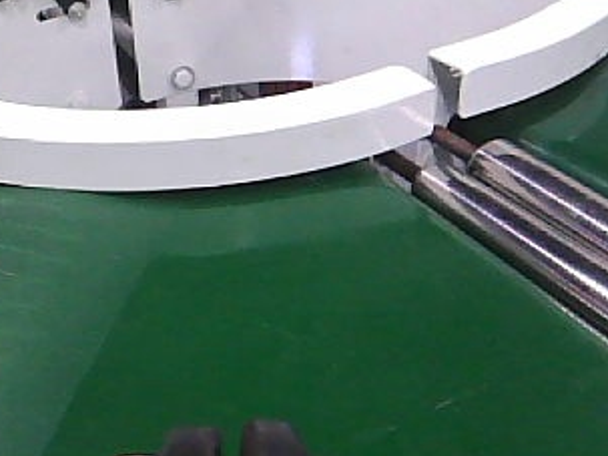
Q1. Is the surface at (x=522, y=228) at a shallower depth than the surface at (x=147, y=7)? Answer yes or no.
A1. Yes

Q2. I want to know how far the surface at (x=139, y=101) is from the camera. (Unit: centimeters) Use a full sentence.
A2. From the viewpoint of this photo, the surface at (x=139, y=101) is 111.3 centimeters away.

Q3. Which is nearer to us in this shot, the surface at (x=219, y=23) or the surface at (x=308, y=358)? Use a full sentence.
A3. Between the surface at (x=219, y=23) and the surface at (x=308, y=358), the one closer to the camera is the surface at (x=308, y=358).

Q4. depth of the surface at (x=392, y=49)
(Unit: centimeters) Use a full sentence.
A4. Measured from the camera, the surface at (x=392, y=49) is 106.7 centimeters away.

Q5. Tell me how far into the scene the surface at (x=133, y=179) sits, measured from the camera. (Unit: centimeters) Use a full sentence.
A5. The range from the camera to the surface at (x=133, y=179) is 55.2 centimeters.

Q6. Find the real distance, not the image one, between the surface at (x=147, y=7) and the surface at (x=522, y=228). (Unit: centimeters) Use a full sentence.
A6. The Euclidean distance from the surface at (x=147, y=7) to the surface at (x=522, y=228) measures 63.9 centimeters.

